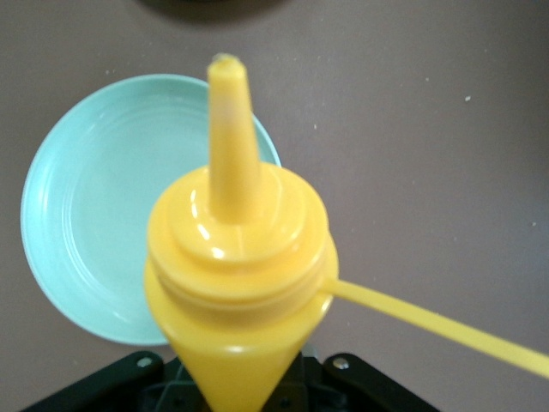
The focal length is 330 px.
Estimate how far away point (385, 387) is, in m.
0.098
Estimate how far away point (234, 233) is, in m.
0.111
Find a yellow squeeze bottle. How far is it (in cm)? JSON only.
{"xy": [243, 257], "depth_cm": 10.6}
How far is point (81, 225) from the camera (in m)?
0.262
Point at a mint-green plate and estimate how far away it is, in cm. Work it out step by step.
Pixel: (134, 136)
Edges: (81, 325), (138, 77)
Apparent size = √((138 − 81)² + (325 − 77)²) = 254 px
Physical size ≈ 18.8 cm
Depth = focal length × physical size / apparent size = 330 × 18.8 / 254 = 24.4 cm
